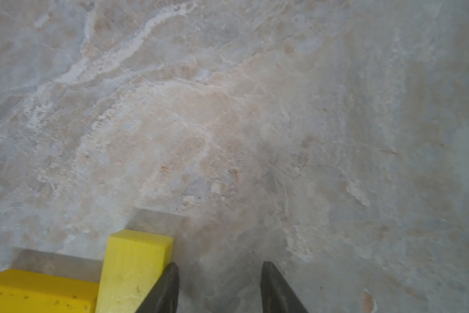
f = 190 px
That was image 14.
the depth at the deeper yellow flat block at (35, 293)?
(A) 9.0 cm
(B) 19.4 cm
(A) 9.0 cm
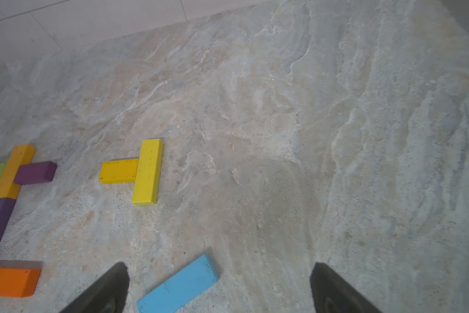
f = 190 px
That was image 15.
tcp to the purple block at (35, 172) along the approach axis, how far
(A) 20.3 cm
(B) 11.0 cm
(A) 20.3 cm
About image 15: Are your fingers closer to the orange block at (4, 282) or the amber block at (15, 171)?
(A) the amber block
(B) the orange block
(B) the orange block
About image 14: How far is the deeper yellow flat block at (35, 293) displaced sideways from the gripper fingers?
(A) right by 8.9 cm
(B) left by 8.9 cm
(B) left by 8.9 cm
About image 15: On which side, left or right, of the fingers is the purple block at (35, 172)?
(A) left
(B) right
(A) left
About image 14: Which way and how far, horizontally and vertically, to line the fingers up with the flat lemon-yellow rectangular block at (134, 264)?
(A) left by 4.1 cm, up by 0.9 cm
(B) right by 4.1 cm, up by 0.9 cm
(A) left by 4.1 cm, up by 0.9 cm
